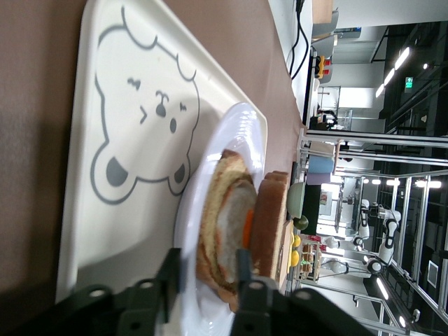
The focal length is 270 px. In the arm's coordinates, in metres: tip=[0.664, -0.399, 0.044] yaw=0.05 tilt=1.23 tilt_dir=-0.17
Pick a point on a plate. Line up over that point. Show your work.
Plate: pixel (239, 127)
Spot straight below the gripper: (147, 259)
Gap right in the picture ≈ 0.100 m
Gap up in the picture ≈ 0.075 m
Picture right, in the arm's axes = (cos(yaw), sin(yaw)) = (cos(0.05), sin(0.05)) = (0.999, 0.050)
Picture up, in the arm's axes = (-sin(yaw), cos(yaw)) = (-0.050, 0.999)
Move = gap right * picture right + gap up * picture up = 0.100 * (0.999, 0.050) + 0.075 * (-0.050, 0.999) = (0.096, 0.080) m
Target = tip + move = (0.664, -0.399) + (0.096, 0.080) = (0.760, -0.319) m
Distance to move = sqrt(0.096^2 + 0.080^2) = 0.125 m
Lined up already (within 0.02 m)? 0.125 >= 0.02, so no
